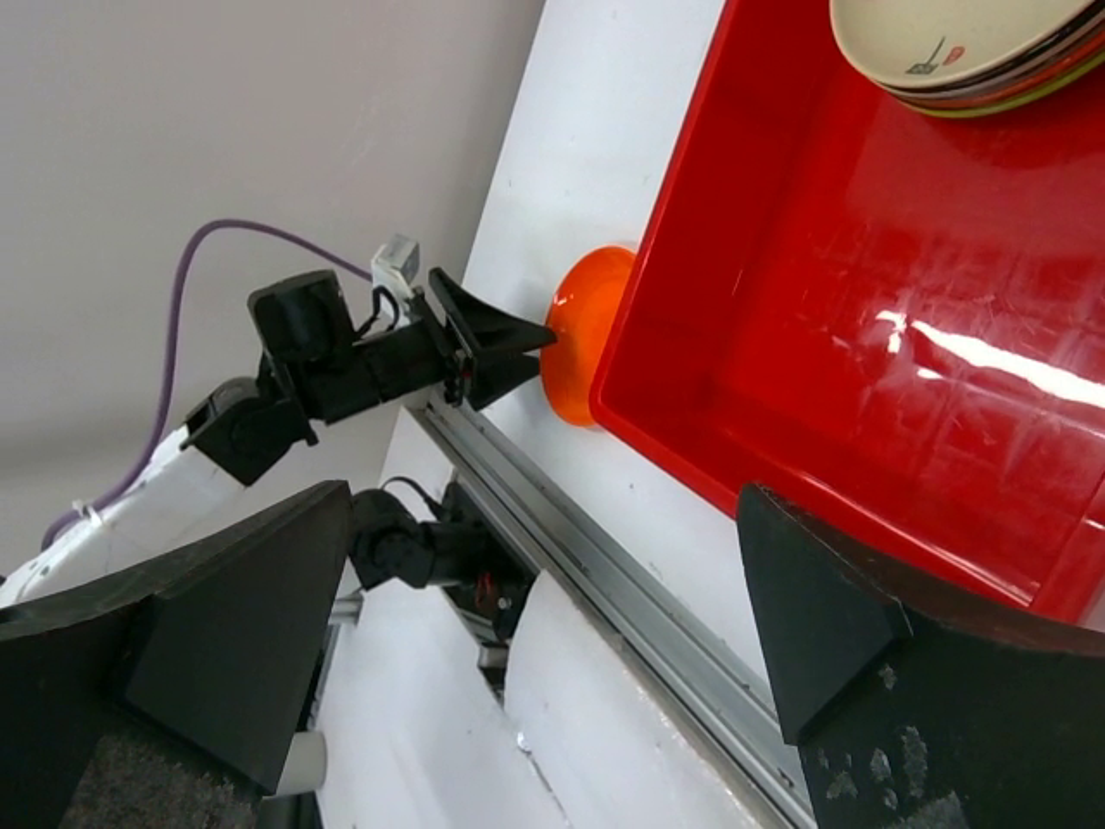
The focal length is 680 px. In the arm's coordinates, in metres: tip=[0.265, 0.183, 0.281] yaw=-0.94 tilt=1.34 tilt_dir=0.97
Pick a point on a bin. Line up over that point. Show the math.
Bin: at (812, 294)
Where the gripper would land: (1037, 556)
Error right in the picture: about -0.092 m
Error up in the picture: about 0.160 m
Picture right, in the arm's axes = (cos(yaw), sin(yaw)) = (cos(-0.94), sin(-0.94)) = (0.590, -0.808)
Picture up, in the arm's axes = (-sin(yaw), cos(yaw)) = (0.808, 0.590)
Move = error right * picture right + error up * picture up = -0.092 * (0.590, -0.808) + 0.160 * (0.808, 0.590) = (0.075, 0.169) m
Target = tip + move = (0.265, 0.183) + (0.075, 0.169) = (0.340, 0.352) m
Length of the move = sqrt(0.075^2 + 0.169^2) = 0.185 m
Lined up before moving (within 0.02 m)? 0.185 >= 0.02, so no
